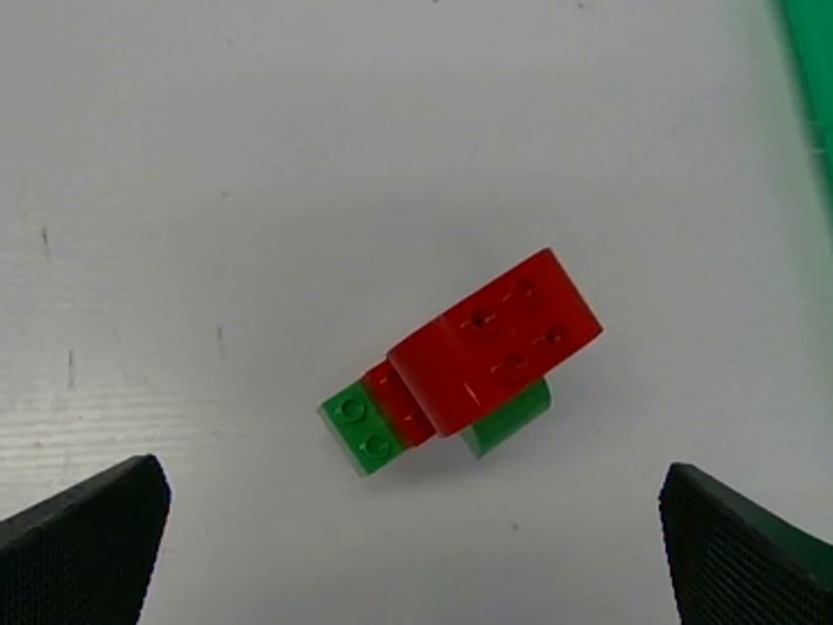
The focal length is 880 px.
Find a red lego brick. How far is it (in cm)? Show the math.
Position in the image: (514, 331)
Opposite edges: (415, 397), (575, 291)
Size in the image = √((575 − 415)² + (397 − 291)²) = 192 px
Actual size ≈ 5.8 cm
Depth = focal length × actual size / size in the image = 880 × 5.8 / 192 = 26.6 cm
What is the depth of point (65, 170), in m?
0.393
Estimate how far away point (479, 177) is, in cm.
44.1
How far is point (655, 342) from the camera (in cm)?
45.0
